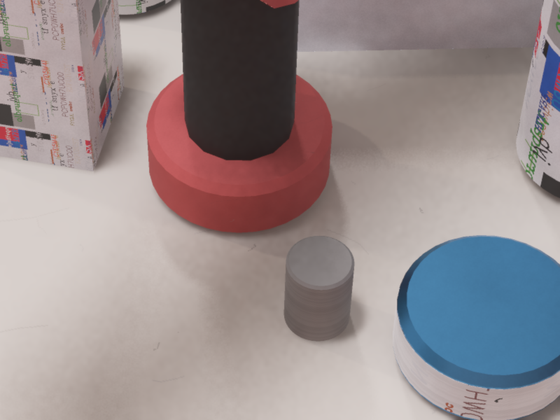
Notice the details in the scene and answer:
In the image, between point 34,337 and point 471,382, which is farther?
point 34,337

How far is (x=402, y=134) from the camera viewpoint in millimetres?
836

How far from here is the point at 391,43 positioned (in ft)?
2.861

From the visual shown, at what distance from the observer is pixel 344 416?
2.381 feet

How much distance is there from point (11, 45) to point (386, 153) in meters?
0.199

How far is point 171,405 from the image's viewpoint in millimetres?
728

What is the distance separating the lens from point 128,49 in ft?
2.860

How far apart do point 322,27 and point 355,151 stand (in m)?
0.076

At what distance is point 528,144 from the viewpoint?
0.801 metres

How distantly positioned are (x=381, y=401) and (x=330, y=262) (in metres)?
0.067

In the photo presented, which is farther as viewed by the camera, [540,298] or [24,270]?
[24,270]

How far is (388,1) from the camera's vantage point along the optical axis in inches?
33.38

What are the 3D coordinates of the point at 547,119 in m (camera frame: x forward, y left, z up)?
(0.775, -0.128, 0.043)

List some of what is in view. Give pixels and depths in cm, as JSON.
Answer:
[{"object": "can", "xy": [481, 327], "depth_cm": 71.5}]

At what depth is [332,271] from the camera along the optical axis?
725 millimetres

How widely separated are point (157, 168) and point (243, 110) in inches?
2.38

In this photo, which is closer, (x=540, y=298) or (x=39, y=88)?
(x=540, y=298)

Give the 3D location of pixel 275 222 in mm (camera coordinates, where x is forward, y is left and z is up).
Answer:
(787, 2, -6)
